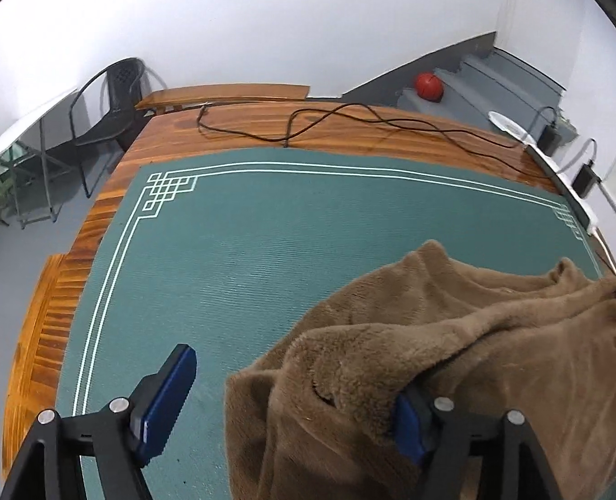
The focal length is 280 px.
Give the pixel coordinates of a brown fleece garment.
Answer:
[445, 356]

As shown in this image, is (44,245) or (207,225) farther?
(44,245)

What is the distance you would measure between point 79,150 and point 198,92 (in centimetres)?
104.3

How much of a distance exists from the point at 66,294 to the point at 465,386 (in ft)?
1.18

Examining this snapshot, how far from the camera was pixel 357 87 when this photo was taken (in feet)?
5.22

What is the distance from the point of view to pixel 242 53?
1322 millimetres

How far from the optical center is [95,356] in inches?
6.97

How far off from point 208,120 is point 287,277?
1.131 feet

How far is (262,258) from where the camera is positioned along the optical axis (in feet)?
0.81

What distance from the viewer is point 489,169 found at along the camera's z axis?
39.1cm

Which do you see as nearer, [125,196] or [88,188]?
[125,196]

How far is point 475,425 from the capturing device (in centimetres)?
6.2

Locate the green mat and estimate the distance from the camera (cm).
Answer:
(241, 247), 25.5 cm

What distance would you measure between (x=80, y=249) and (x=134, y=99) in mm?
1549

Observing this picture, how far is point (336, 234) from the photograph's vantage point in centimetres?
27.1

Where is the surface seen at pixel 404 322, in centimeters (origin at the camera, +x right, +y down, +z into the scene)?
(7.4, 5.3, 19.6)

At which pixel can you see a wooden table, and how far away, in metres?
(332, 130), 0.406 metres

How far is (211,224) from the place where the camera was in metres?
0.27

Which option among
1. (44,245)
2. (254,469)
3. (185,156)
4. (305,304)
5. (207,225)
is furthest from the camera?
(44,245)

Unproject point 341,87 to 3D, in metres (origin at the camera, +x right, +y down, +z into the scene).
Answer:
(0.240, -1.060, 1.586)
